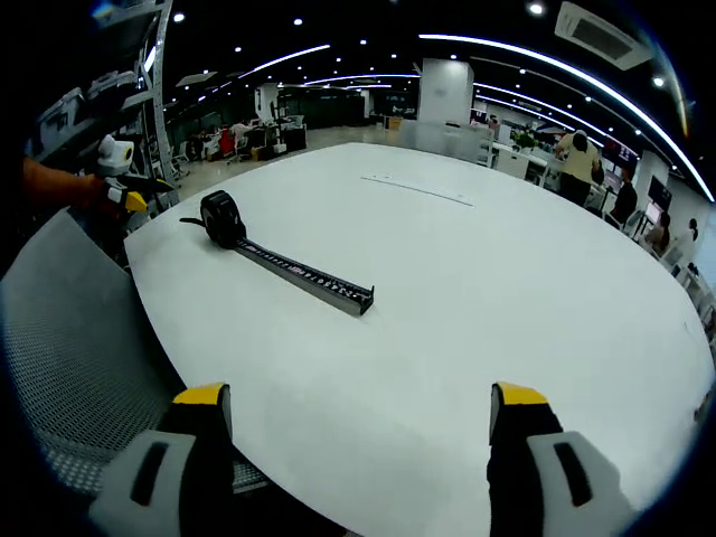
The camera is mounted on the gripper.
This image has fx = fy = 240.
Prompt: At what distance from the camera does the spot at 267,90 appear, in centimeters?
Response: 431.9 cm or so.

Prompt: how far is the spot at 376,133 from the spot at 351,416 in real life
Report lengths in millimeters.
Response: They're about 5919 mm apart.

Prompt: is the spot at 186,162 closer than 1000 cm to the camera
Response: Yes.

